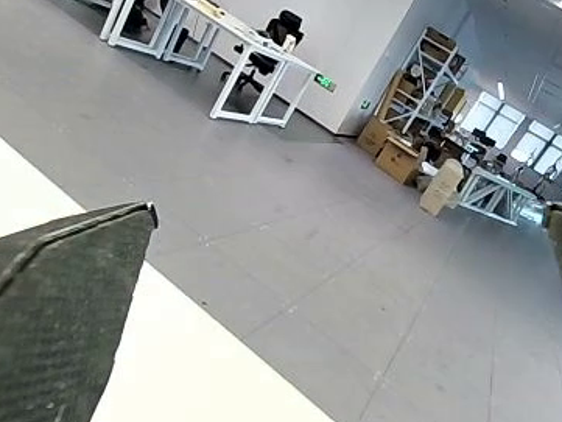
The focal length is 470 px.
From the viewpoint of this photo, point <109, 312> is 9 cm away.
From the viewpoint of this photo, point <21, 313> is 7 cm away.
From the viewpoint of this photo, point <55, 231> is 8 cm away.
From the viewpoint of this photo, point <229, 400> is 44 cm away.
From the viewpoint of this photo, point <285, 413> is 45 cm away.
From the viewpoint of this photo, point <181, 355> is 46 cm away.
